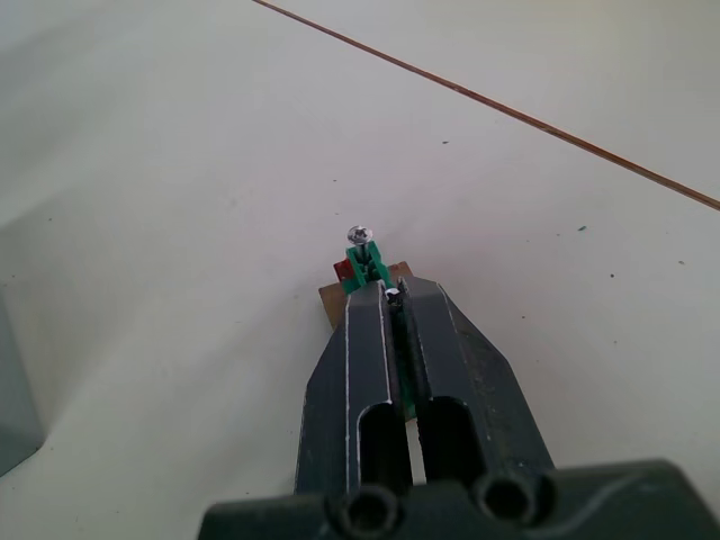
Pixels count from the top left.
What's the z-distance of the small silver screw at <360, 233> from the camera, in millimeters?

Around 111 millimeters.

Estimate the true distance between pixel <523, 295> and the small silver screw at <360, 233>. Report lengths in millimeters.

Around 46 millimeters.

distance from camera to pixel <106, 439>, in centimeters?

Around 11.1 centimeters.

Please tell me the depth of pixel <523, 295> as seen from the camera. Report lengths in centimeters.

Around 11.5 centimeters.

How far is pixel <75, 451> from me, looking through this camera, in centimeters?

Around 11.0 centimeters.

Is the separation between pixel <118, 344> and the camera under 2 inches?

Nope.

